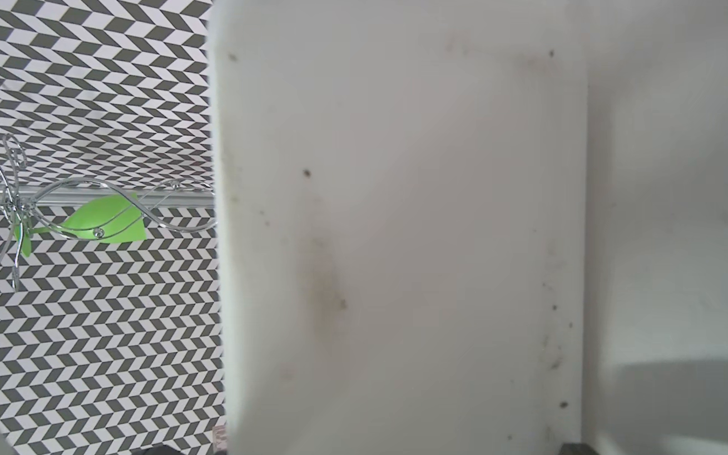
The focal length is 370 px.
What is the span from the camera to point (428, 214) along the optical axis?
81 millimetres

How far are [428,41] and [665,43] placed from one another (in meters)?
0.049

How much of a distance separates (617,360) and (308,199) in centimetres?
8.3

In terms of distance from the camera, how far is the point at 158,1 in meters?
0.420

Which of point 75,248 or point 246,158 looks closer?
point 246,158

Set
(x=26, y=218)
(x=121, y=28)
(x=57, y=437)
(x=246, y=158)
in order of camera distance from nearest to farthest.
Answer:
(x=246, y=158) → (x=121, y=28) → (x=26, y=218) → (x=57, y=437)

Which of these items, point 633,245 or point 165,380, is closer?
point 633,245

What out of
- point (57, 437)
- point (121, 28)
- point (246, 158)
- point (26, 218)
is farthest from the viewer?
point (57, 437)

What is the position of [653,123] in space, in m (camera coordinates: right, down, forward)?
(0.063, -0.021, 0.081)

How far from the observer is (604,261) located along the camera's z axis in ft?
0.306

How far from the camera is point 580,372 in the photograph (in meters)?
0.092

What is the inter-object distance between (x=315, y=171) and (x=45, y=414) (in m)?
1.094

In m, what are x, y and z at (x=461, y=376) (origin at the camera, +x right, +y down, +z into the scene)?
(0.023, 0.032, 0.085)

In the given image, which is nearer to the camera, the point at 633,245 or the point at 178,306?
the point at 633,245

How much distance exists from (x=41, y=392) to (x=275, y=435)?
1.061 metres

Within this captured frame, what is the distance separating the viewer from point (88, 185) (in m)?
0.813

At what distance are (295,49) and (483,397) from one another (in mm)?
82

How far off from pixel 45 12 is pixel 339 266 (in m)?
0.531

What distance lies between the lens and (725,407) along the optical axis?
2.80 inches

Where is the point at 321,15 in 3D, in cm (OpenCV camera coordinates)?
(-0.8, -3.8, 7.4)

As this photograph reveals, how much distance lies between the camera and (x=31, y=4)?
0.408m

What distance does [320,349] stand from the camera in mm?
78

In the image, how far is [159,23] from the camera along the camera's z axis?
449 millimetres
